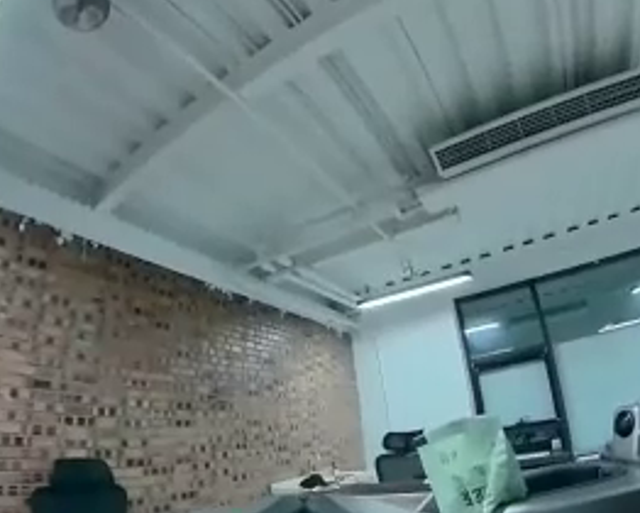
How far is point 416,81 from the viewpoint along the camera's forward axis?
2.385 meters

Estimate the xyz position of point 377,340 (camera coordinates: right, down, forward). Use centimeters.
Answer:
(84.9, 122.7, 524.4)

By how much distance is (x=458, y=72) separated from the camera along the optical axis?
2317mm

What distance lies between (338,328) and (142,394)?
323.4 centimetres

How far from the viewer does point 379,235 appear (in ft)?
12.276

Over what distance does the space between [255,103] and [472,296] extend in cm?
396.3

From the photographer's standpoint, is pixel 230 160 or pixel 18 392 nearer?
pixel 18 392

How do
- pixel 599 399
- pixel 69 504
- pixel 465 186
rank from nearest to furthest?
pixel 69 504, pixel 465 186, pixel 599 399

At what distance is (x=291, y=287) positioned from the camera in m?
4.669

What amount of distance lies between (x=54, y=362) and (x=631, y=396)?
5970 mm

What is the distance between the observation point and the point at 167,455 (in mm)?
2564

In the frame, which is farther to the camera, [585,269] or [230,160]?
[585,269]

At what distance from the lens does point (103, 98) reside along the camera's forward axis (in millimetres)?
2233

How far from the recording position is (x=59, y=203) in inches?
101.46

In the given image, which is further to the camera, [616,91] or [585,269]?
[585,269]

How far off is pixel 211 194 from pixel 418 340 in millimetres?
3416

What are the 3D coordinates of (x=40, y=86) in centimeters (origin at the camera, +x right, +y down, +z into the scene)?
(-183.0, -118.4, 202.2)

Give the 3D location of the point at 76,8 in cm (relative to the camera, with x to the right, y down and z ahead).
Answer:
(-104.1, -112.1, 130.7)

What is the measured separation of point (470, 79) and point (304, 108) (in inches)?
45.71

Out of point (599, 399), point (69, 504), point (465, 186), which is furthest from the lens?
point (599, 399)

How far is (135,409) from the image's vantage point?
251.3 cm

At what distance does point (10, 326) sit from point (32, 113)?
149.8cm

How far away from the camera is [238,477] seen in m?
3.046
